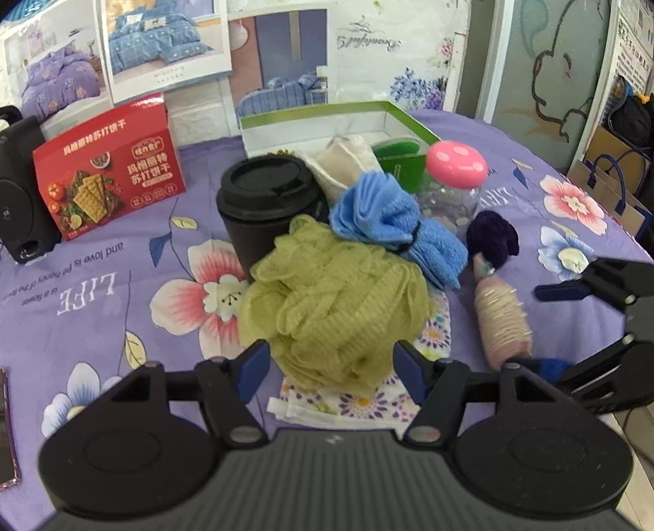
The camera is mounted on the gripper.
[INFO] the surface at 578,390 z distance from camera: 14.4 centimeters
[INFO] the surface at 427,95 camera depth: 59.1 centimeters
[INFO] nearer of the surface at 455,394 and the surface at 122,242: The surface at 455,394
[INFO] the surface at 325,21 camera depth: 37.8 centimeters
